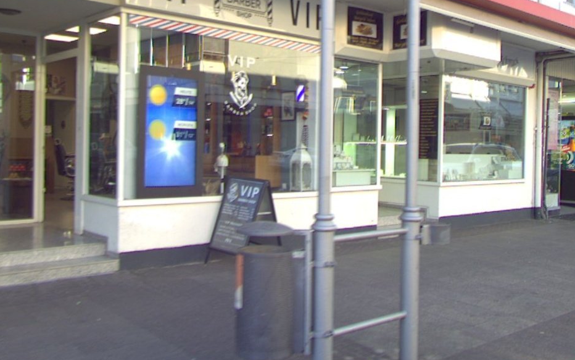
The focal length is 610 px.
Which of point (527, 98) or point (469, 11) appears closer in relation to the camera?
point (469, 11)

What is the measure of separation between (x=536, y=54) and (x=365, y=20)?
5213mm

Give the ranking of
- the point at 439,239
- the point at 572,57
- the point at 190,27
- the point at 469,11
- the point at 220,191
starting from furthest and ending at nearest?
the point at 572,57
the point at 439,239
the point at 469,11
the point at 220,191
the point at 190,27

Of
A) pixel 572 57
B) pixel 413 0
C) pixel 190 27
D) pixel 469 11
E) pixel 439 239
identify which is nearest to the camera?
pixel 413 0

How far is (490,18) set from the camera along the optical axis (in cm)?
879

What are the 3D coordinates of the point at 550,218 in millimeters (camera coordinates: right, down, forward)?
(5441, 754, 12939)

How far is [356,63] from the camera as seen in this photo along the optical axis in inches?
380

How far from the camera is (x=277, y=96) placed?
29.9 ft

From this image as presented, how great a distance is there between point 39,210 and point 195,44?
12.6 ft

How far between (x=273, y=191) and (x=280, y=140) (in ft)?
2.89

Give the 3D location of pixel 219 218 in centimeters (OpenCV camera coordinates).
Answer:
(-82, 44, 736)

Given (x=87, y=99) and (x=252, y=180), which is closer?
(x=87, y=99)

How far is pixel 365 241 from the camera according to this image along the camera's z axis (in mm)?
9109

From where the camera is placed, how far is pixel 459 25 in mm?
8853

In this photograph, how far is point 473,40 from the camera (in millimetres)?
9087

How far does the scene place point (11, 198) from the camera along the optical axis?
893 centimetres

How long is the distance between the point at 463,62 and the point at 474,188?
2.67 m

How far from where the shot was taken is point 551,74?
13.2m

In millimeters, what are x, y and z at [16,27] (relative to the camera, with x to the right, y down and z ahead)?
(-3597, -1947, 7931)

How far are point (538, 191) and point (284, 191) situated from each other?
7151mm

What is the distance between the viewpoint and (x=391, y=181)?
11408 millimetres

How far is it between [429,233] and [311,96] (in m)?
3.09

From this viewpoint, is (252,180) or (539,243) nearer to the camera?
(252,180)
